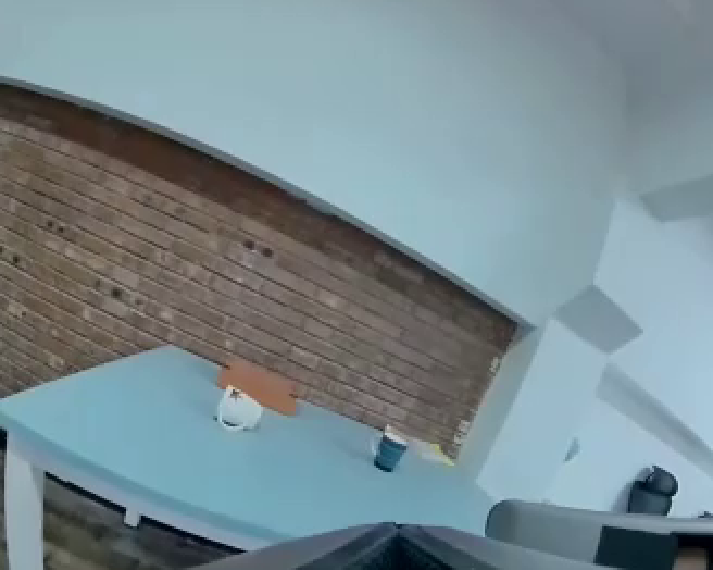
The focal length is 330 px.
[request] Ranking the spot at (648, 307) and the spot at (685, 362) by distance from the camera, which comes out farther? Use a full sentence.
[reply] Seen from the camera, of the spot at (648, 307) and the spot at (685, 362) the further one is the spot at (685, 362).
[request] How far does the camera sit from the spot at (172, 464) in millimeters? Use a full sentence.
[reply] The range from the camera to the spot at (172, 464) is 444 millimetres.
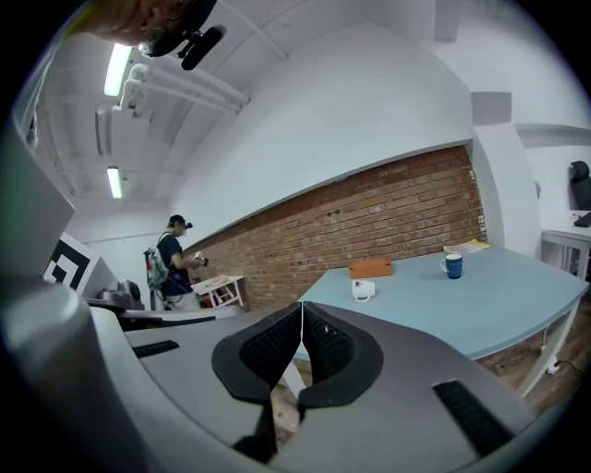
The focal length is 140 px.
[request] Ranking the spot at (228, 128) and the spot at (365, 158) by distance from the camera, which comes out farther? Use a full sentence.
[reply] Seen from the camera, of the spot at (228, 128) and the spot at (365, 158) the further one is the spot at (228, 128).
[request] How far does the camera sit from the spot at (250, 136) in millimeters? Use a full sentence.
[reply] The range from the camera to the spot at (250, 136) is 1251 millimetres.
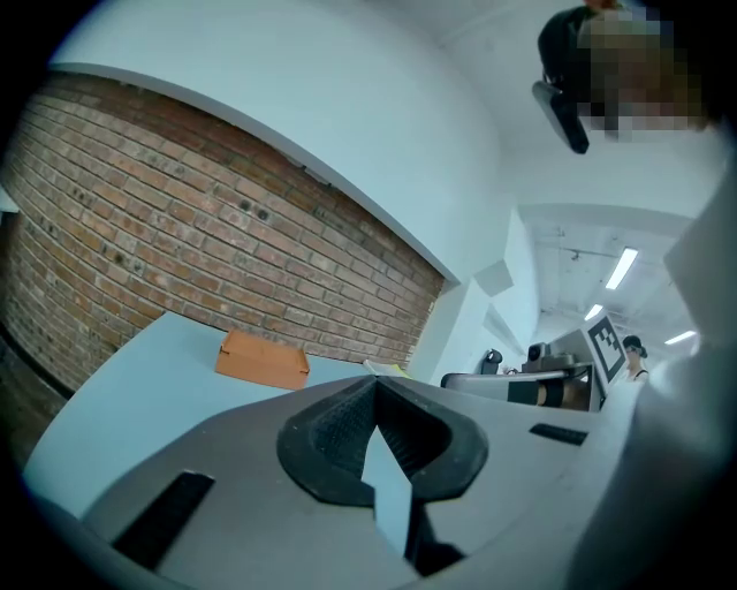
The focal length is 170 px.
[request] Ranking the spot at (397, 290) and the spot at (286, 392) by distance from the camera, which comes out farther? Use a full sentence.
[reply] Seen from the camera, of the spot at (397, 290) and the spot at (286, 392) the further one is the spot at (397, 290).
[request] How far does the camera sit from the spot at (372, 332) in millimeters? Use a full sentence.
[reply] The range from the camera to the spot at (372, 332) is 871 millimetres.
